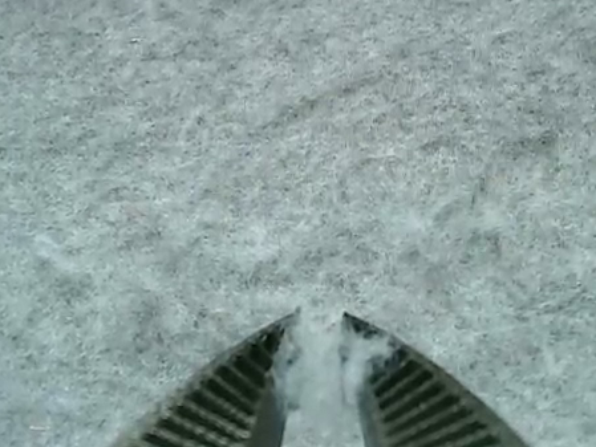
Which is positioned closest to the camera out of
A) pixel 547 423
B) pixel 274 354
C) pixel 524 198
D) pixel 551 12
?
pixel 274 354

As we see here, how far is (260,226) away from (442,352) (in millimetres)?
66

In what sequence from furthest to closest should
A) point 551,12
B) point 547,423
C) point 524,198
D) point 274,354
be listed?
1. point 551,12
2. point 524,198
3. point 547,423
4. point 274,354

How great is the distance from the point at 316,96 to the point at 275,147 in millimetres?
24

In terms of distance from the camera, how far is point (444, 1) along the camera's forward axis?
0.219 m

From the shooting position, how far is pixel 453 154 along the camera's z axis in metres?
0.190

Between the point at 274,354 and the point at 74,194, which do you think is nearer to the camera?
the point at 274,354

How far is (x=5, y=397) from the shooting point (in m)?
0.172

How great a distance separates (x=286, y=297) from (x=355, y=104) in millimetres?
72

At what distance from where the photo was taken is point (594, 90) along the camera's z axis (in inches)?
7.68

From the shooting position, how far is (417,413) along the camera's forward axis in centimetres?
9.9

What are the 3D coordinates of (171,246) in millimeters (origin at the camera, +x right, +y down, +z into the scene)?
(-39, 7, 187)

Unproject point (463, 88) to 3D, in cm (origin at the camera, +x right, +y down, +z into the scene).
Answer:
(5.6, -4.6, 20.1)

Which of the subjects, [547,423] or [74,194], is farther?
[74,194]

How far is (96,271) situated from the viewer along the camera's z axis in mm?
186

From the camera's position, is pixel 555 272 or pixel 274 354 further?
pixel 555 272

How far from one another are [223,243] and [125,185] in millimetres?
40

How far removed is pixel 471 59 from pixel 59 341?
0.161m

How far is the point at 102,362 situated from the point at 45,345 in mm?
18

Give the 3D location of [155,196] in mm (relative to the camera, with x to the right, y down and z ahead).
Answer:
(-45, -8, 196)

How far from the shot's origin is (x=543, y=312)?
165 millimetres

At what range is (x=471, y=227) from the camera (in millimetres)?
178

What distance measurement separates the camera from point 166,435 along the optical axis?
0.096m
